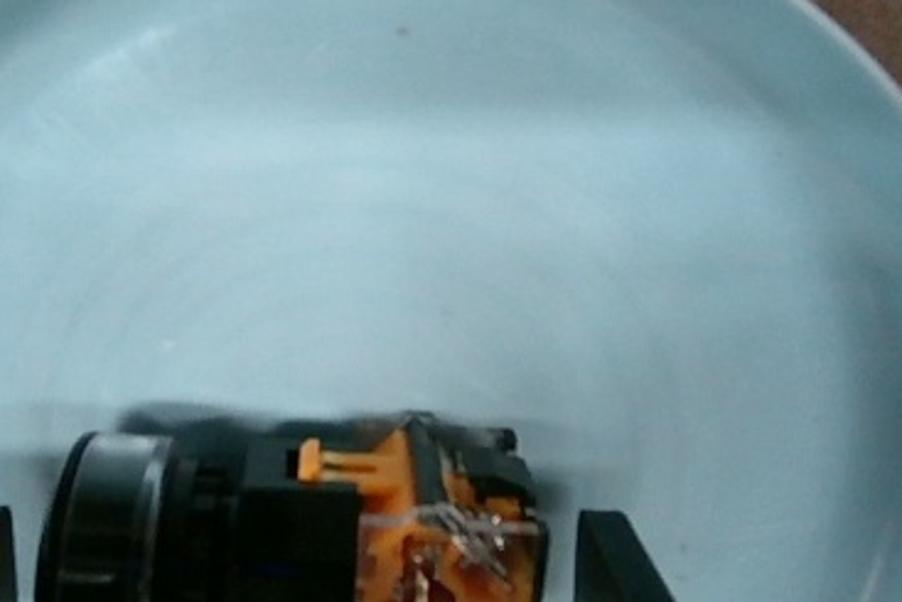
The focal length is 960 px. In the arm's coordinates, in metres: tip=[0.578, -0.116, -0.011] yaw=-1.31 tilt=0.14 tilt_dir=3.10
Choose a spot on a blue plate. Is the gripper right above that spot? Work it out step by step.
Blue plate: at (374, 92)
Spot straight below the gripper: (294, 561)
Gap right in the image ≈ 0.016 m
Gap up in the image ≈ 0.082 m
Image right, in the arm's axes = (cos(yaw), sin(yaw)) = (cos(-1.31), sin(-1.31)) = (0.258, -0.966)
Image up, in the arm's axes = (-sin(yaw), cos(yaw)) = (0.966, 0.258)
Move = gap right * image right + gap up * image up = 0.016 * (0.258, -0.966) + 0.082 * (0.966, 0.258) = (0.083, 0.006) m
Goal = tip + move = (0.578, -0.116) + (0.083, 0.006) = (0.661, -0.110) m
Distance to move = sqrt(0.083^2 + 0.006^2) = 0.083 m
Lined up (within 0.02 m)? 0.083 >= 0.02, so no
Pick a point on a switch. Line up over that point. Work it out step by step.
Switch: at (298, 583)
Spot straight below the gripper: (294, 561)
Gap right in the image ≈ 0.005 m
Gap up in the image ≈ 0.018 m, after correcting for the viewing angle (in raw pixels, the point is below the landing spot)
Image right, in the arm's axes = (cos(yaw), sin(yaw)) = (cos(-1.31), sin(-1.31)) = (0.258, -0.966)
Image up, in the arm's axes = (-sin(yaw), cos(yaw)) = (0.966, 0.258)
Move = gap right * image right + gap up * image up = 0.005 * (0.258, -0.966) + 0.018 * (0.966, 0.258) = (0.019, 0.000) m
Goal = tip + move = (0.578, -0.116) + (0.019, 0.000) = (0.597, -0.116) m
Distance to move = sqrt(0.019^2 + 0.000^2) = 0.019 m
Lined up before the move (within 0.02 m)? 0.019 < 0.02, so yes
